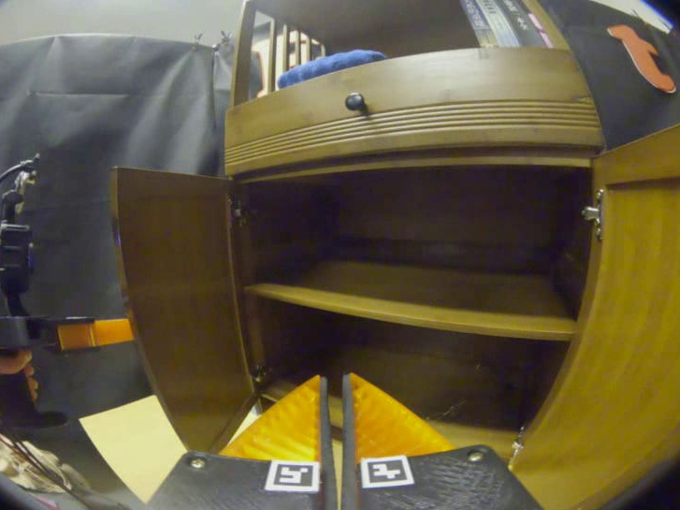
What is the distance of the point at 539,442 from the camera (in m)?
0.24

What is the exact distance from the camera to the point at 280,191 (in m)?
0.55

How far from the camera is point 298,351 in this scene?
67.3cm

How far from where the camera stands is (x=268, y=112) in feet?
1.28

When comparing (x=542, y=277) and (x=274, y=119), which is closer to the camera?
(x=274, y=119)

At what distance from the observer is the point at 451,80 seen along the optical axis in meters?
0.26

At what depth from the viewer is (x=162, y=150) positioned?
2.450 feet

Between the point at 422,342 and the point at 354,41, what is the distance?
957mm

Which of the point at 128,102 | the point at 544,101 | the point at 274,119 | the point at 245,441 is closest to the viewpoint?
the point at 245,441

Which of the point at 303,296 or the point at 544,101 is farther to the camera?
the point at 303,296

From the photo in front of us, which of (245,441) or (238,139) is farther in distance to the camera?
(238,139)

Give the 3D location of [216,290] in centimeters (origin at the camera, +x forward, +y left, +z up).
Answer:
(43.1, 19.0, -6.3)

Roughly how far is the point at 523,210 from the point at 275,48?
673 millimetres

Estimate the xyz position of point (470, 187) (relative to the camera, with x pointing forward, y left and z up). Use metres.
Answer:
(0.530, -0.255, 0.148)

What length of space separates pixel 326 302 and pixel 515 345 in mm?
470

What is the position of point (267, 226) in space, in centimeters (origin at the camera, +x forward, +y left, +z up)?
(53.6, 13.4, 5.9)

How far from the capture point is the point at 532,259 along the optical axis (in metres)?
0.49

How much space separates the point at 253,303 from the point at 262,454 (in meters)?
0.47

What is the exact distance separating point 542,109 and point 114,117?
1.00 m

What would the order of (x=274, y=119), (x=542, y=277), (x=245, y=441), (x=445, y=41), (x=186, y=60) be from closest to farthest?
(x=245, y=441), (x=274, y=119), (x=542, y=277), (x=445, y=41), (x=186, y=60)

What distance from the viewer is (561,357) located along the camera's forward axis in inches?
10.52

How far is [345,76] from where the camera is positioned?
0.32 metres

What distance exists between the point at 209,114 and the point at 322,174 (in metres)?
0.69
